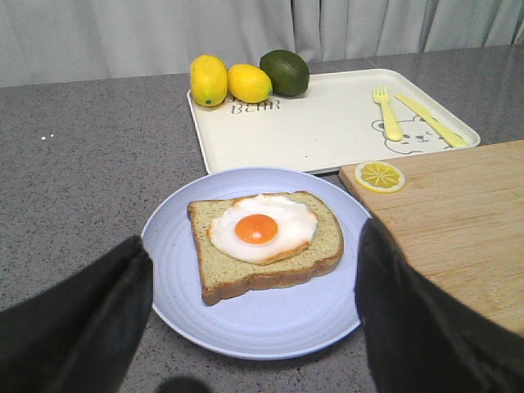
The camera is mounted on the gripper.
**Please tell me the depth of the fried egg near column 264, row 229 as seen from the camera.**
37.1 cm

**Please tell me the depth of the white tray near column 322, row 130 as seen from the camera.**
57.9 cm

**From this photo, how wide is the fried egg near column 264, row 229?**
10.1 cm

